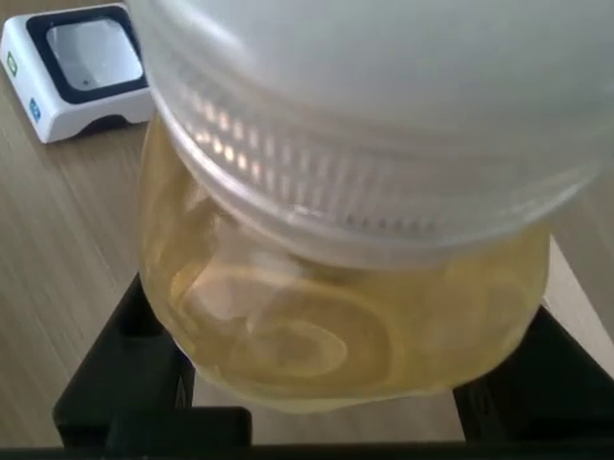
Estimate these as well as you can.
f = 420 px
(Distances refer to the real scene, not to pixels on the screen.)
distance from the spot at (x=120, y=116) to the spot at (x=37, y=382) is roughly 0.237 m
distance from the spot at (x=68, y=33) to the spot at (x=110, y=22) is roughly 0.040 m
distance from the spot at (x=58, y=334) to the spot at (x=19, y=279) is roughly 0.054 m
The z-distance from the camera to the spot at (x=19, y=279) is 0.312 m.
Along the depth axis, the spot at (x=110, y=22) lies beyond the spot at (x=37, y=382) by 0.065 m.
